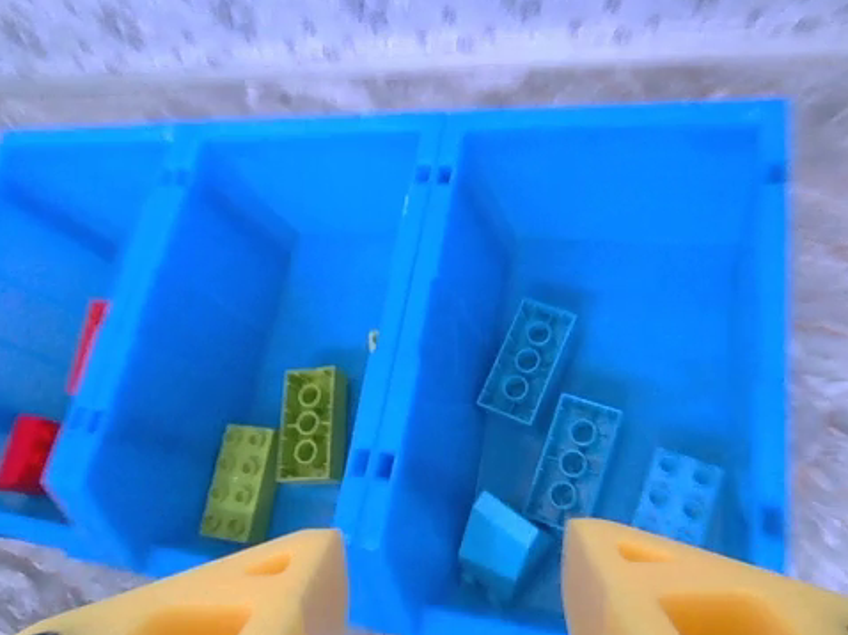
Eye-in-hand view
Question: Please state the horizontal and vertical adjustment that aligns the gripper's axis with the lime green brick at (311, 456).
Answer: 7.7cm to the left and 18.0cm down

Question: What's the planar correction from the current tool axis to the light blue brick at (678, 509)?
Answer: 10.8cm to the right and 15.6cm down

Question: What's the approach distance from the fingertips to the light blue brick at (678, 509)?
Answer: Approx. 17.8cm

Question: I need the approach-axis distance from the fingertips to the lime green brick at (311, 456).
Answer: Approx. 24.8cm

